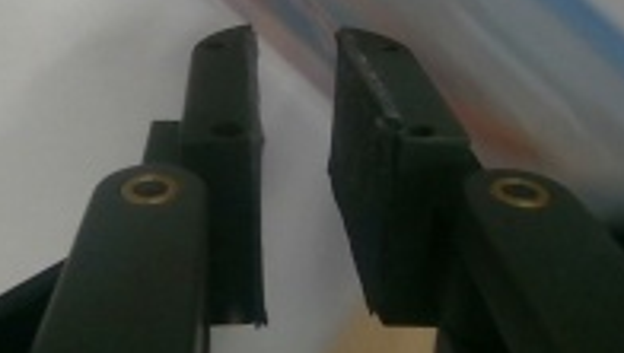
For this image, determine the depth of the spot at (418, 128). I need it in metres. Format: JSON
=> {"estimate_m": 0.086}
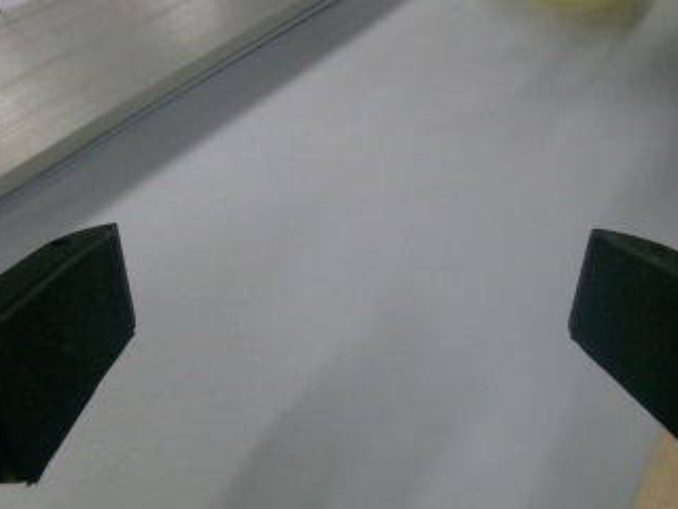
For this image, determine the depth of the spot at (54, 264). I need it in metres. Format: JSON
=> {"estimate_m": 0.072}
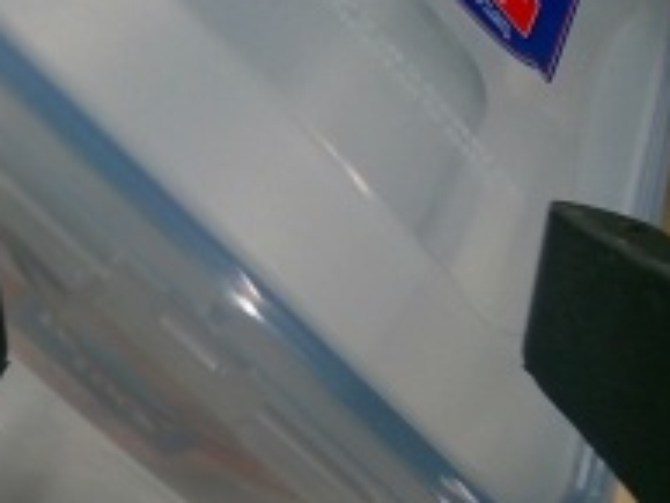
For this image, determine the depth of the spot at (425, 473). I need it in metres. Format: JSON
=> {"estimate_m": 0.102}
